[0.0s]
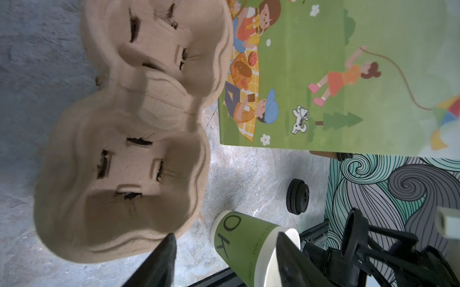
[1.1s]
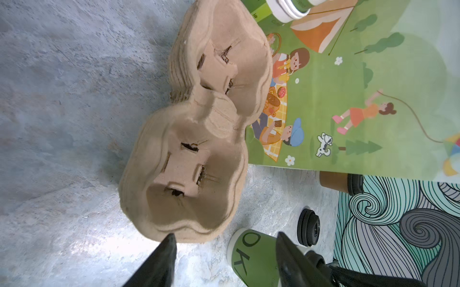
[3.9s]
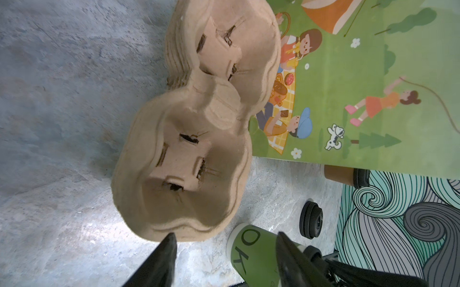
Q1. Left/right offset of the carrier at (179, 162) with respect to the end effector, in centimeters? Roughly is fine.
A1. left 4 cm

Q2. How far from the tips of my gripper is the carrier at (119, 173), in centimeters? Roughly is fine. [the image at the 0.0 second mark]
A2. 11 cm

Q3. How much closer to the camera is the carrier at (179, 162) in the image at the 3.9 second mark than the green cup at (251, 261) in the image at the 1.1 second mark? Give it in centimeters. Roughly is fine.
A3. 6 cm

